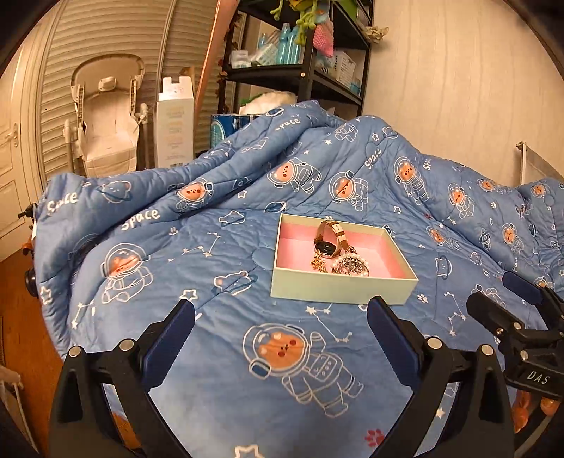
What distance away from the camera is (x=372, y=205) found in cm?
49.1

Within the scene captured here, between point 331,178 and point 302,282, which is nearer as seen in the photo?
point 302,282

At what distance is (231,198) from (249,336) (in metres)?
0.315

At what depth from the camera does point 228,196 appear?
1.494ft

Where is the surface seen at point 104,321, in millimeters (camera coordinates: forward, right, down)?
(174, -207, 98)

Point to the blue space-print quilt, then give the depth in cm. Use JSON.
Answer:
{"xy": [212, 247], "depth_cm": 32.7}

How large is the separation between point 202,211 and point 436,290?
477 millimetres

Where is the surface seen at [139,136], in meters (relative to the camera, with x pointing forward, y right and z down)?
(0.960, -0.827, -0.588)

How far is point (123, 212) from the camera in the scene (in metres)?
0.287

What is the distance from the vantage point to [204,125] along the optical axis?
1503 millimetres

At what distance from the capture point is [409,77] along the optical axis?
920 millimetres

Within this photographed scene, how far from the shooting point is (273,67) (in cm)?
68.0

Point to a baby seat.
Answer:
(106, 117)

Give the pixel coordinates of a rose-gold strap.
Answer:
(330, 240)

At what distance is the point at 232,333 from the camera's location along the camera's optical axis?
0.210m

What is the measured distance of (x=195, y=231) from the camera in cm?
35.3

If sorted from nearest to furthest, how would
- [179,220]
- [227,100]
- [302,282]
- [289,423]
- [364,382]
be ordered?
[289,423], [364,382], [302,282], [179,220], [227,100]

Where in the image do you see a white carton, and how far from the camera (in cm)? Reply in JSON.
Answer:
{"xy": [175, 131], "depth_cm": 53.0}

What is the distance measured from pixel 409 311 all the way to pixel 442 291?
4.56 inches

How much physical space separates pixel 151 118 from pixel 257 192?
3.715ft

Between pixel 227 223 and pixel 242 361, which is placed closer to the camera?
pixel 242 361

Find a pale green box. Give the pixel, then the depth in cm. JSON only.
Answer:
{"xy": [335, 288], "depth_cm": 25.6}
